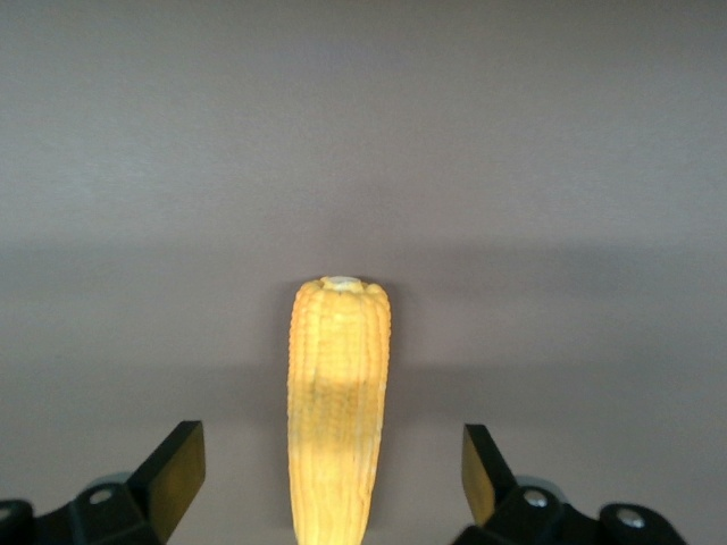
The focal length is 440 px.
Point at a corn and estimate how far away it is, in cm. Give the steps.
Pixel: (342, 315)
Edge pixels: (287, 409), (381, 413)
Size in pixels = √((381 - 287)² + (413 - 409)²) = 94 px
Real size ≈ 4.7 cm
Depth = focal length · real size / size in pixels = 440 · 4.7 / 94 = 22.0 cm
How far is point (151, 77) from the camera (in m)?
0.23
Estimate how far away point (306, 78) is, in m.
0.23
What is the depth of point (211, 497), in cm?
26.8
